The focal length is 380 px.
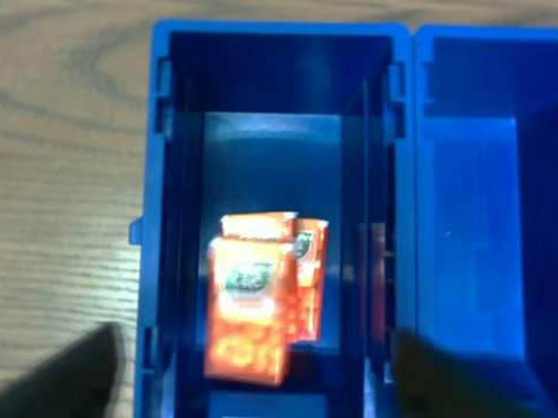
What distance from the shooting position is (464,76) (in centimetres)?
17.3

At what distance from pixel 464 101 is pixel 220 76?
0.124 m

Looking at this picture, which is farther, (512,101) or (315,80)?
(512,101)

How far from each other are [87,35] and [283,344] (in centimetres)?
21.0

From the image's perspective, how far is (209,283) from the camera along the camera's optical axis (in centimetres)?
17.4

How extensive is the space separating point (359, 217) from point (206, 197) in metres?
0.084

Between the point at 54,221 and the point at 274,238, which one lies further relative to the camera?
the point at 54,221

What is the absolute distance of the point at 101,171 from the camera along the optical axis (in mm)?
211

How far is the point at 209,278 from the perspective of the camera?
0.574ft

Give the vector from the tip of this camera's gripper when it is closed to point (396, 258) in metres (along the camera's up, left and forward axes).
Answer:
(0.019, -0.048, 0.036)

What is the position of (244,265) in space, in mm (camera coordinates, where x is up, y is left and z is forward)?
(-26, 16, 175)

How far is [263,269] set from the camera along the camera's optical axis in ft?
0.575

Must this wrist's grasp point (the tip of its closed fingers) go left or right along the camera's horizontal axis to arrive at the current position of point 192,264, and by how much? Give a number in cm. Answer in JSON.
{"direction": "left", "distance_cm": 3.5}

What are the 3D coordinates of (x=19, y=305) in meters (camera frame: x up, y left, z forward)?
(-0.055, 0.147, 0.201)

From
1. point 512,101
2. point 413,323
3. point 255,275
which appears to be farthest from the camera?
point 512,101

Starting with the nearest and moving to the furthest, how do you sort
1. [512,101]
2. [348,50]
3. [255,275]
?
1. [348,50]
2. [255,275]
3. [512,101]

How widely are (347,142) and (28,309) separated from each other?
0.655 ft

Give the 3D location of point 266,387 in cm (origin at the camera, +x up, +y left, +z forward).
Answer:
(-8.6, 0.6, 18.0)

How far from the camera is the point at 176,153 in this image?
147 mm

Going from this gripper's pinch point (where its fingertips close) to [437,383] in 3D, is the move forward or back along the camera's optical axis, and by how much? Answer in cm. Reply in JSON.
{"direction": "back", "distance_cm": 3.0}

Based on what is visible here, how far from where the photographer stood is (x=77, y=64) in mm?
216

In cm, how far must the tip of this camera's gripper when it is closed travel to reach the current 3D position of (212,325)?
8.2

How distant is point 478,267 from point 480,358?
48 mm

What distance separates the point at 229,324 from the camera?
0.565 ft

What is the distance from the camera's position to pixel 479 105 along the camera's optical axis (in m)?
0.204

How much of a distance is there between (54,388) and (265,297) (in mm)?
119

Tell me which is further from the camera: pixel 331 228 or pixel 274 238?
pixel 331 228
